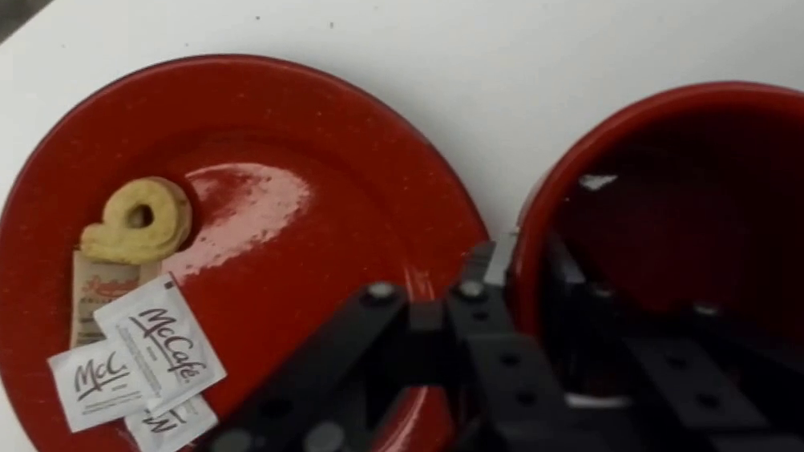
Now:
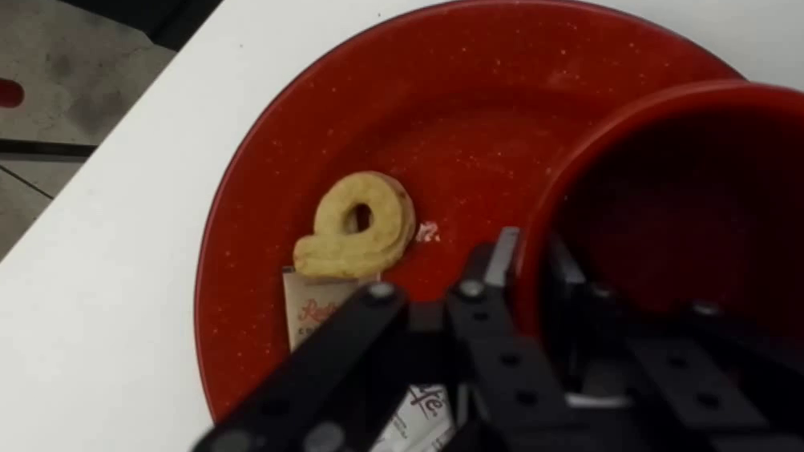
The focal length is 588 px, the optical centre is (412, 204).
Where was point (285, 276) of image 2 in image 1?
[75, 252]
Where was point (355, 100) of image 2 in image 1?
[148, 118]
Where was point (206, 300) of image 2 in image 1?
[1, 263]
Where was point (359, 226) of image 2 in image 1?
[144, 221]
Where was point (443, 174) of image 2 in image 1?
[222, 189]
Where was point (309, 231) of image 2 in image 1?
[98, 220]
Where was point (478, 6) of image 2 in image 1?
[254, 63]
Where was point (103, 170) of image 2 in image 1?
out of view
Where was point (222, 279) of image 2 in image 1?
[17, 248]
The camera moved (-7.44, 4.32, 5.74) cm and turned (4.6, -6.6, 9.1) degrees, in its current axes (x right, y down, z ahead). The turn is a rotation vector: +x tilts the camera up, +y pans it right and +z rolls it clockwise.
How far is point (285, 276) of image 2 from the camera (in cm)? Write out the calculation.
In image 1: (75, 252)
Lens distortion: small
Without the rotation = (75, 252) rotated by (-4.6, 6.6, -9.1) degrees = (171, 341)
Disparity in x = 171 - 285 = -114 px
Pixels from centre = 171 - 412 = -241 px
Depth = (focal length * move right - pixels from centre * move ahead) / disparity = (588 * (-7.44) - (-241) * 5.74) / (-114) = (-4374.72 - (-1383.34)) / (-114) = -2991.38 / (-114) = 26.2 cm
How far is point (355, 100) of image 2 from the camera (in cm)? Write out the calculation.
In image 1: (148, 118)
Lens distortion: small
Without the rotation = (148, 118) rotated by (-4.6, 6.6, -9.1) degrees = (221, 204)
Disparity in x = 221 - 355 = -134 px
Pixels from centre = 221 - 412 = -191 px
Depth = (focal length * move right - pixels from centre * move ahead) / disparity = (588 * (-7.44) - (-191) * 5.74) / (-134) = (-4374.72 - (-1096.34)) / (-134) = -3278.38 / (-134) = 24.5 cm
